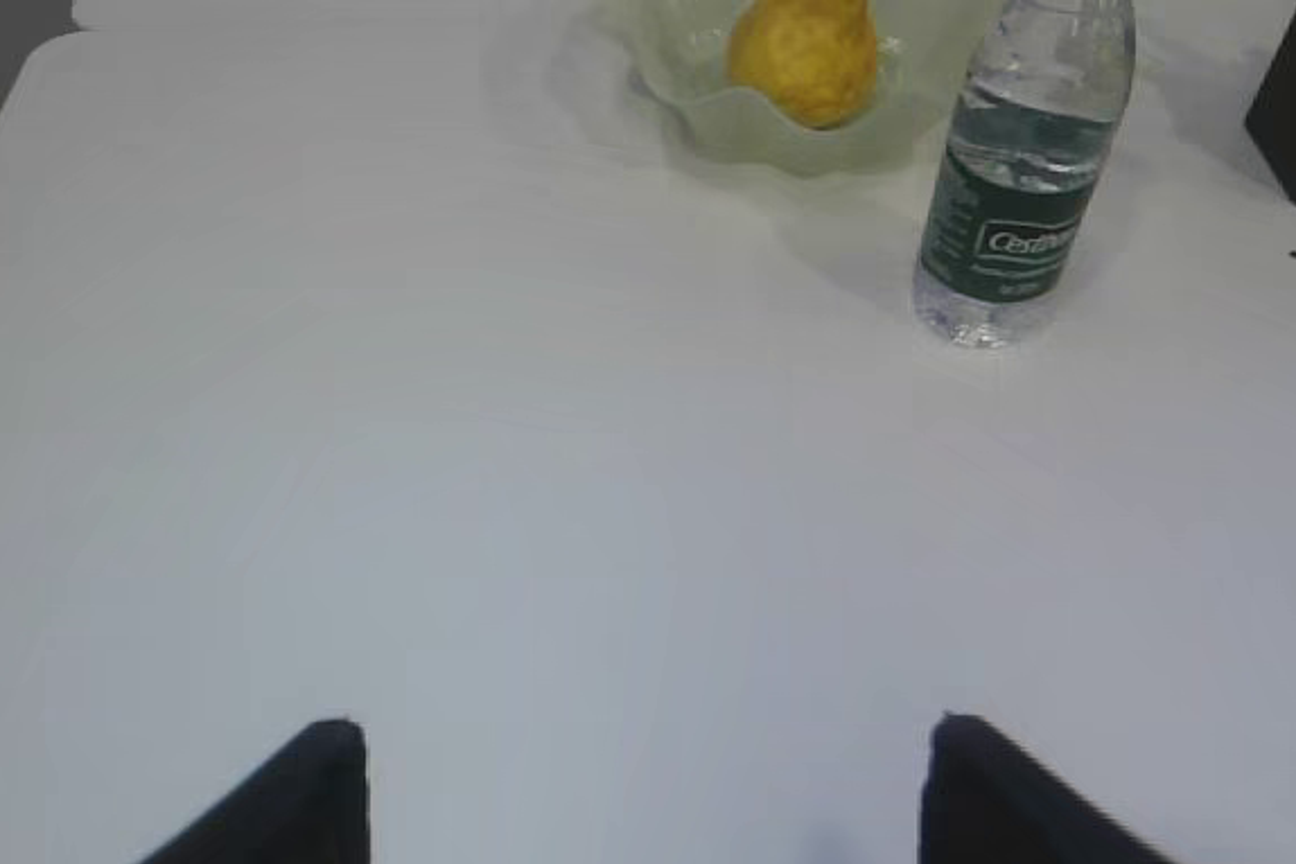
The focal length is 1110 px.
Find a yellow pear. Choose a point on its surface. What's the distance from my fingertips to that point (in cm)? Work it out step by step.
Where the fingertips would meet: at (643, 796), depth ≈ 12.0 cm
Yellow pear: at (807, 55), depth ≈ 48.1 cm
Ahead = object depth − fingertip depth = 48.1 − 12.0 = 36.1 cm
Right of the fingertips ≈ 7.7 cm
Down from the fingertips ≈ -22.5 cm
Total distance = √(ahead² + right² + down²) = √(36.1² + 7.7² + (-22.5)²) = 43.2 cm
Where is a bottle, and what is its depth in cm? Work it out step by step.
Location: (1053, 73)
Edges: (949, 140), (1093, 188)
Span in the image = √((1093 − 949)² + (188 − 140)²) = 152 px
Real span ≈ 5.1 cm
Distance = focal length × real span ÷ span in the image = 1110 × 5.1 ÷ 152 = 37.2 cm
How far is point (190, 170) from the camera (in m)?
0.491
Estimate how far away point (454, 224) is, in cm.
47.2
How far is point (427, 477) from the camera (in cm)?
39.0
